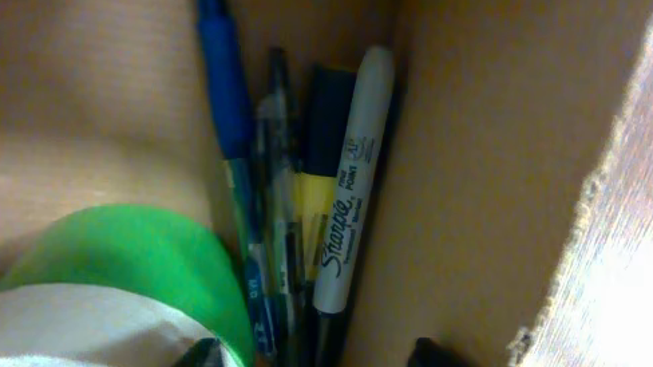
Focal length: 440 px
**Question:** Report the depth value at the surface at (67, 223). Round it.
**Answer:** 14 cm

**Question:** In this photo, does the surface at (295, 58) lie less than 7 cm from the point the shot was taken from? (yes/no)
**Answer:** no

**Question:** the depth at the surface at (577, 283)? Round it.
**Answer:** 20 cm

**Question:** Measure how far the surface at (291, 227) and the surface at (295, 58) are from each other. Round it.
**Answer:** 6 cm

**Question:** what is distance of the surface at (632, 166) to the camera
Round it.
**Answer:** 18 cm

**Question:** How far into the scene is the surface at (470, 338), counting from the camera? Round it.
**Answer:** 8 cm

